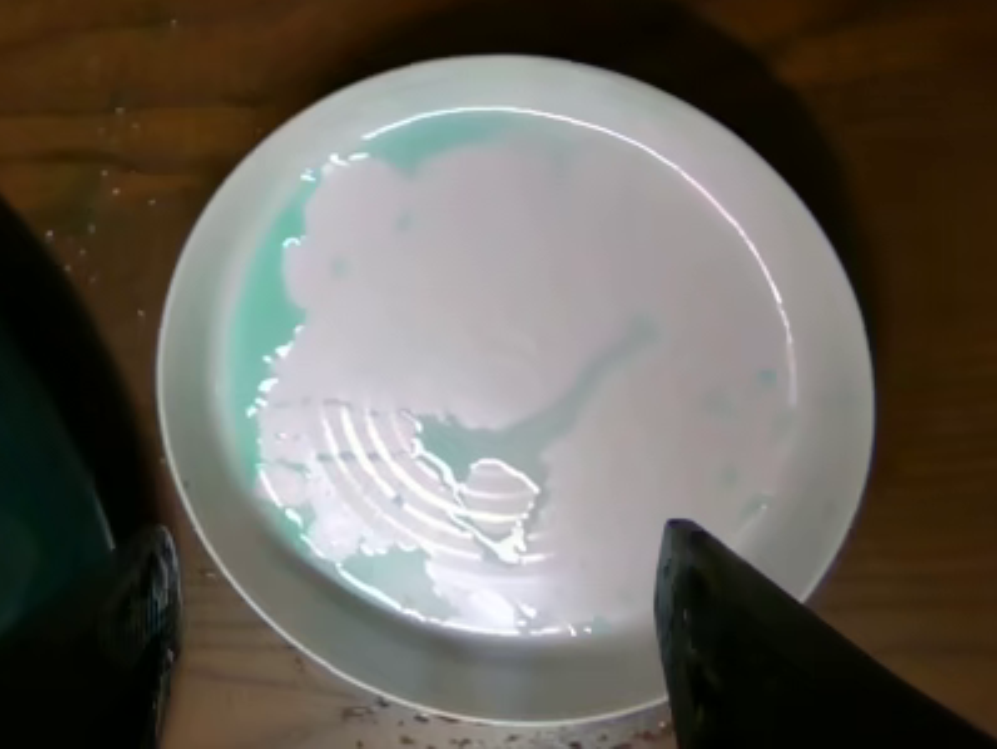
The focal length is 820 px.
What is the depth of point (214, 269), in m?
0.23
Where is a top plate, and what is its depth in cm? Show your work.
Position in the image: (514, 344)
Endpoints: (236, 587), (782, 185)
Size in pixels = √((782 - 236)² + (587 - 185)²) = 678 px
True size ≈ 18.7 cm
Depth = focal length × true size / size in pixels = 820 × 18.7 / 678 = 22.6 cm
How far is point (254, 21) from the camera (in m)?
0.24
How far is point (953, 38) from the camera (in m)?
0.20
